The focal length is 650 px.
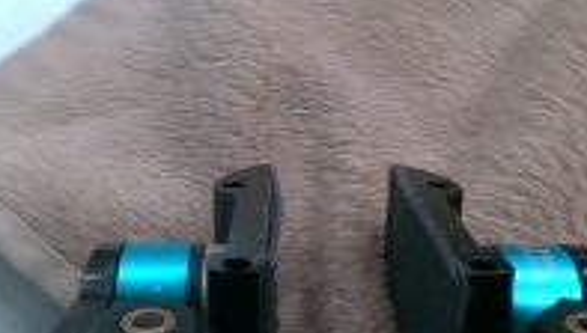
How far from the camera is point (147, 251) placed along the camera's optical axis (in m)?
0.085

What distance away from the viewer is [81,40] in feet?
0.499

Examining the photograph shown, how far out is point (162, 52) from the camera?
0.144 metres

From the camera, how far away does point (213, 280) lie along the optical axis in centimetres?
7.7

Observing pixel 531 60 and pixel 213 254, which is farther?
pixel 531 60

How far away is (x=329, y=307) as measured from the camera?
10.6cm

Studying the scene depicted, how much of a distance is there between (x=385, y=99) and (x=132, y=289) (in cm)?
6.7

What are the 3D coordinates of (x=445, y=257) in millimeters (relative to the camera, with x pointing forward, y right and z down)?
(78, 18, 11)

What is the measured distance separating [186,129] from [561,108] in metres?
0.070

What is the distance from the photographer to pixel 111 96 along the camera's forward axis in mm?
138

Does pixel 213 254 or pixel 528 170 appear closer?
pixel 213 254

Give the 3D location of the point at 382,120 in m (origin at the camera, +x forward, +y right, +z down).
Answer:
(0.123, 0.017, -0.009)

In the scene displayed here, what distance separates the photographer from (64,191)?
112 mm

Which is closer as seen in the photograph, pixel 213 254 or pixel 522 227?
pixel 213 254

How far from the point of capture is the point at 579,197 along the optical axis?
0.105m

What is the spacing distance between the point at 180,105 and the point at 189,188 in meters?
0.022

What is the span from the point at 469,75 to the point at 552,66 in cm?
1.5
